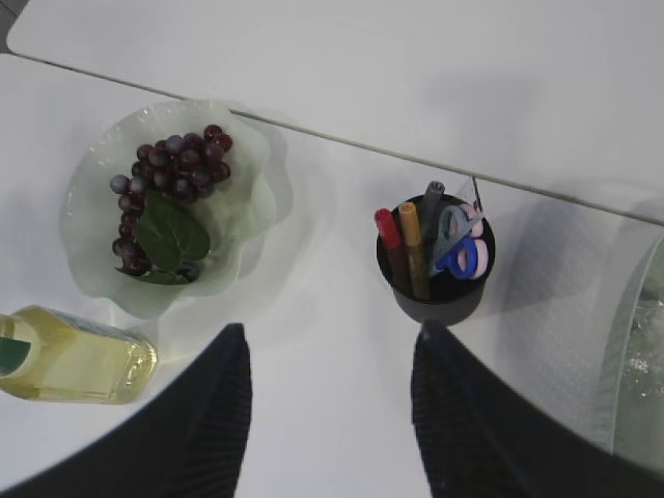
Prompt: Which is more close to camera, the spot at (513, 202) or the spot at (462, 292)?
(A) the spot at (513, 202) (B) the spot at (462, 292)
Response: B

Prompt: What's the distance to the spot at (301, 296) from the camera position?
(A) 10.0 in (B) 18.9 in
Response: B

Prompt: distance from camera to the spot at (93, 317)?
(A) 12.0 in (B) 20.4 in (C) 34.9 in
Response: B

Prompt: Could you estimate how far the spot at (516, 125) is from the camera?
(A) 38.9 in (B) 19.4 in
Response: B

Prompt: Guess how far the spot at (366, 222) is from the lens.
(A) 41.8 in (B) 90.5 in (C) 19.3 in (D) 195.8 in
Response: C

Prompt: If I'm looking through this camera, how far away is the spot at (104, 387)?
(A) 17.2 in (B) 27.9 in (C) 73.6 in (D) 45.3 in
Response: A

